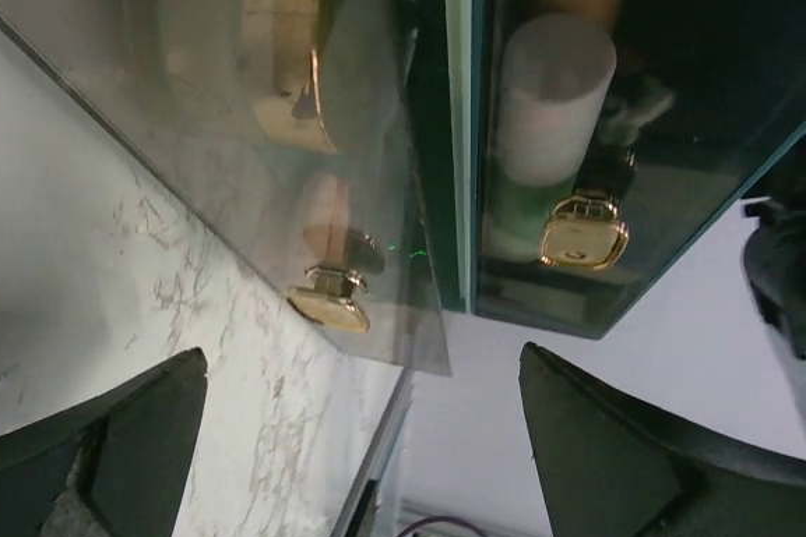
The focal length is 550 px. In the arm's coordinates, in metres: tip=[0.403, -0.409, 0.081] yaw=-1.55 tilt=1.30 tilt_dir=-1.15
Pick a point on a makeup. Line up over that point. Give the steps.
Makeup: at (553, 87)
Spot straight below the gripper: (147, 321)
Error right in the picture: about 0.036 m
Error up in the picture: about 0.067 m
Picture right, in the arm's axes = (cos(yaw), sin(yaw)) = (cos(-1.55), sin(-1.55)) = (0.021, -1.000)
Picture up, in the arm's axes = (-sin(yaw), cos(yaw)) = (1.000, 0.021)
Move = error right * picture right + error up * picture up = 0.036 * (0.021, -1.000) + 0.067 * (1.000, 0.021) = (0.068, -0.035) m
Goal = tip + move = (0.403, -0.409) + (0.068, -0.035) = (0.471, -0.444) m
Distance to move = sqrt(0.068^2 + (-0.035)^2) = 0.076 m
Lined up already (within 0.02 m)? 0.076 >= 0.02, so no
